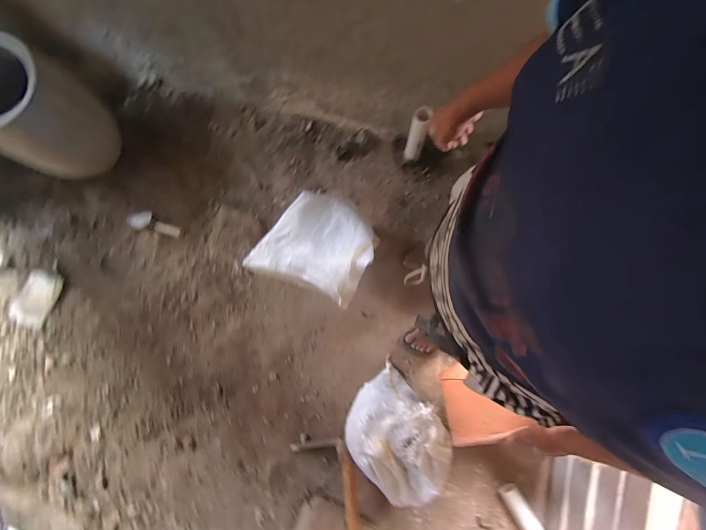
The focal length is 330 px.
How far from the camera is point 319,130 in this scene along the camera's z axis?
141.8 cm

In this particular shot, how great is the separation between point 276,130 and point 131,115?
0.625 meters

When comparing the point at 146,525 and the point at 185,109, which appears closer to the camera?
the point at 146,525

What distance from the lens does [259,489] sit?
3.981 ft

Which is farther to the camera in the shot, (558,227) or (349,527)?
(349,527)

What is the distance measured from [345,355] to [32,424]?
117.4 centimetres

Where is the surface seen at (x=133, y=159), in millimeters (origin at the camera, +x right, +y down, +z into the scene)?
(-948, -457, 1444)

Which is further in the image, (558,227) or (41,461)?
(41,461)

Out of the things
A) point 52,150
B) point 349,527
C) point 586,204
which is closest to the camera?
point 586,204

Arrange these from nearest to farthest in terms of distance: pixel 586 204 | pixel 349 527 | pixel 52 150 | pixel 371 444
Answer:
pixel 586 204 → pixel 371 444 → pixel 349 527 → pixel 52 150

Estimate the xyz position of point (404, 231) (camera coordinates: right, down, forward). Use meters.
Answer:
(0.216, -0.143, 1.412)

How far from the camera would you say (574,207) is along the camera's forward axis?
8.29 inches

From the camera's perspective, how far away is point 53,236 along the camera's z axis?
1360 mm

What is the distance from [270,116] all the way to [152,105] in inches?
20.31

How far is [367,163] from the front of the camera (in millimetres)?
1407

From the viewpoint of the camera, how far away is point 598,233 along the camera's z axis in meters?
0.201

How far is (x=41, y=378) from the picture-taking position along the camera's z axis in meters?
1.268

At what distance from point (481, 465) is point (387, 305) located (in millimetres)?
667

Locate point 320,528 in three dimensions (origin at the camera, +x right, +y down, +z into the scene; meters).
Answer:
(-0.110, 0.902, 1.144)

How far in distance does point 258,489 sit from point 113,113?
1.616 m

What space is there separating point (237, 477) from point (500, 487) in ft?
3.098

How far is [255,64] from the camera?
120.9 cm

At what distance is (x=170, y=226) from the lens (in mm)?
1455
